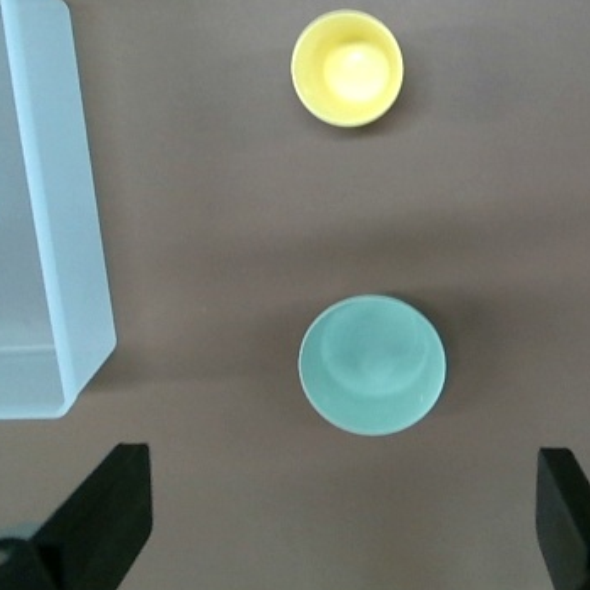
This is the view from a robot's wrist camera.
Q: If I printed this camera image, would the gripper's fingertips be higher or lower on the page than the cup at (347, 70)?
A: Lower
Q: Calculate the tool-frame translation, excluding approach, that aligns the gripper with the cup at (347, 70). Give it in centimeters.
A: 2.4 centimeters to the left and 14.2 centimeters up
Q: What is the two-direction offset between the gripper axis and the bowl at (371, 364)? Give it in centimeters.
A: 0.6 centimeters to the left and 11.0 centimeters down
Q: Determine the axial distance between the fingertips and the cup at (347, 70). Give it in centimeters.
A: 37.3 centimeters
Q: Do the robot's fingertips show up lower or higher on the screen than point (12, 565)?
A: Higher
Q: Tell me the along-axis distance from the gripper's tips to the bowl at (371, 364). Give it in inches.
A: 16.1 inches
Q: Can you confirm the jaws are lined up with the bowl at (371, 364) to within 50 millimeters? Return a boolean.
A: False
